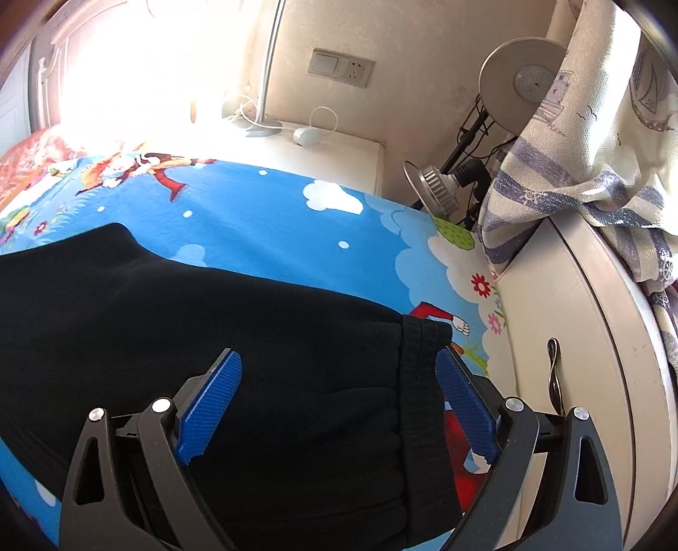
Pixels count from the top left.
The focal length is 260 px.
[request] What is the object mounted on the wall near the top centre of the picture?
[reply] It is a wall panel with a switch and an electrical socket.
[request] What is the depth value of the spot at pixel (178,109) (centimetres)? Round it. Don't use digits.
[reply] fifty-seven centimetres
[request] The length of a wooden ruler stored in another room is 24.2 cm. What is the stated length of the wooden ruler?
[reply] The stated length of the wooden ruler is 24.2 cm.
[request] please estimate depth for the ribbed waistband located at (418,382)
Use centimetres. Round it. Don't use digits.
[reply] eighteen centimetres
[request] Which is nearest the camera out of the spot at pixel (306,205) and the spot at pixel (132,299)?
[reply] the spot at pixel (132,299)
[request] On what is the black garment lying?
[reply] The black garment is lying on the bed with the cartoon-print sheet.
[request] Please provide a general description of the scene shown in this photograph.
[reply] The photograph shows a bedroom in which a black garment lies on a bed covered with a blue cartoon-print sheet. Two dark gripper fingers with blue pads extend into the view from the bottom, and a pale cabinet partly draped with patterned fabric stands on the right. Bright light enters at the upper left, and a switch and socket panel is mounted on the wall.
[request] Check whether the distance from the camera to the cartoon-print bedsheet located at (276,229) is below 50 centimetres. (yes/no)
[reply] yes
